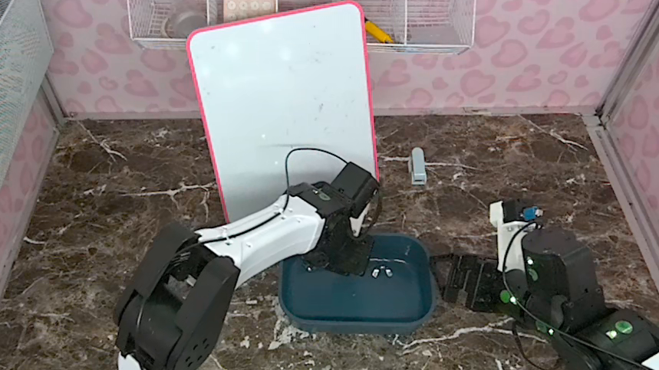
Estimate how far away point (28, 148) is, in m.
1.166
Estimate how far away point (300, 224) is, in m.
0.676
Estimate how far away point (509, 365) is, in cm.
88.7
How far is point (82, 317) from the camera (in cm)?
94.4
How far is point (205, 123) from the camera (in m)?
0.904
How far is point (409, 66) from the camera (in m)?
1.183
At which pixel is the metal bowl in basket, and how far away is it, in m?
(177, 25), 0.947 m
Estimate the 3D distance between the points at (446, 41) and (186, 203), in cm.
56.4
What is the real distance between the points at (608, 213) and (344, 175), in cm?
57.8
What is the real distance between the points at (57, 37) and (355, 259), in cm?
73.1
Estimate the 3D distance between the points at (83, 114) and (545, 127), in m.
0.997
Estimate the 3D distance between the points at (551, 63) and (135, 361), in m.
0.992
